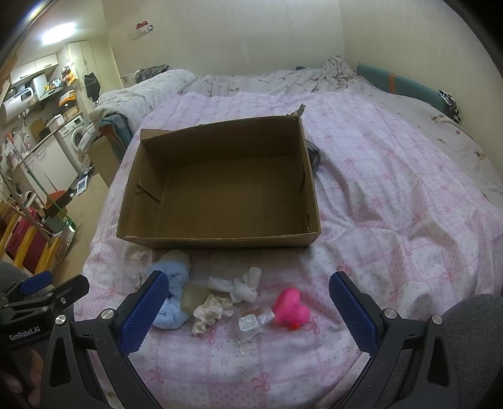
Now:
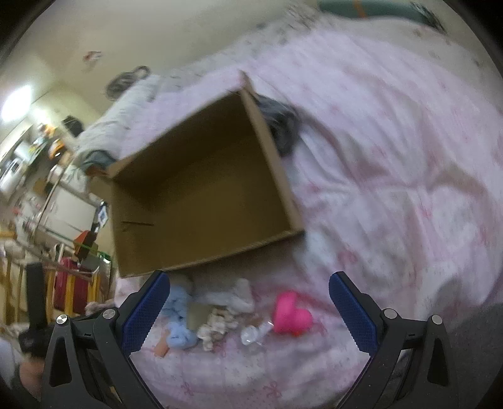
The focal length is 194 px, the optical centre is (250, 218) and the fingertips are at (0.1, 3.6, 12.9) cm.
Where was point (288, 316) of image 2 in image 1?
[295, 306]
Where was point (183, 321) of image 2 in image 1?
[174, 299]
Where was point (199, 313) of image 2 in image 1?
[198, 293]
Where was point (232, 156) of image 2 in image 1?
[260, 167]
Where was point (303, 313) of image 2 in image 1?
[305, 308]
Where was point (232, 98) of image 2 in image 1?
[288, 119]
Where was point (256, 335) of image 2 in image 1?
[256, 322]
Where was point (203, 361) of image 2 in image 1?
[186, 345]
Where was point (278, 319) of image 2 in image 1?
[283, 309]
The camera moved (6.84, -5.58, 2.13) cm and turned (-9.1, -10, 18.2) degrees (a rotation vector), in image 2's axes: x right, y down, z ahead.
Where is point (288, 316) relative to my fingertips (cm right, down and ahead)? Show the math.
Same point in image 1: (295, 306)
Lens distortion: large, but it has little effect on this depth
Corrected for the turn = (295, 306) rotated by (9.1, 10, -18.2) degrees = (350, 252)
Parallax in y = 252 − 316 = -64 px
Pixels from centre = 252 − 218 = 34 px
Depth = (focal length × move down − pixels from centre × move ahead) / parallax = (194 × (-5.58) − 34 × 2.13) / (-64) = (-1082.52 − 72.42) / (-64) = -1154.94 / (-64) = 18.0 cm
Right of the camera ≈ 4.0 cm
Down from the camera ≈ 10.2 cm
Offset = (right, down, depth) − fingertips = (4.0, 10.2, 18.0) − (0.1, 3.6, 12.9) = (3.9, 6.6, 5.1) cm
Between the fingers? no
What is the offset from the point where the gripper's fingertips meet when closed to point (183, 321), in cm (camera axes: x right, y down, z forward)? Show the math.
Same point in image 1: (174, 299)
Lens distortion: too large to triangulate
Depth ≈ 23.9 cm
Right of the camera ≈ -9.6 cm
Down from the camera ≈ 14.8 cm
Offset = (right, down, depth) − fingertips = (-9.6, 14.8, 23.9) − (0.1, 3.6, 12.9) = (-9.7, 11.2, 11.0) cm
Between the fingers? no
